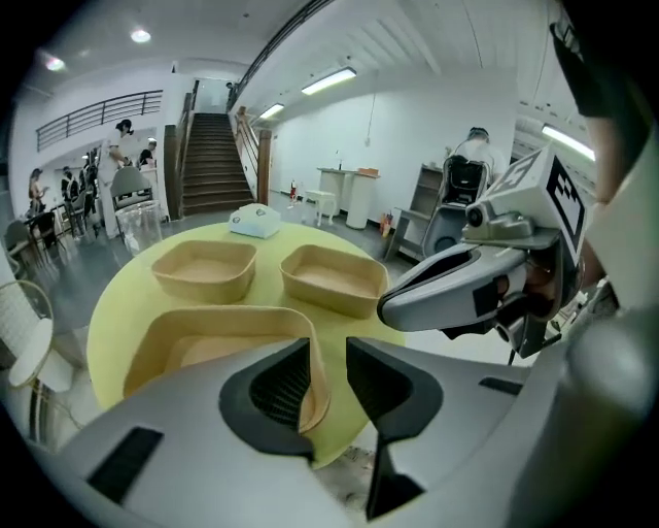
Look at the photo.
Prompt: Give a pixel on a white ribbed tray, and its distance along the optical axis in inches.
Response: I can't spot any white ribbed tray.

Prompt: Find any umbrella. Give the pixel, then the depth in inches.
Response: I don't see any umbrella in this image.

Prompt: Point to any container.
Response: (205, 339)

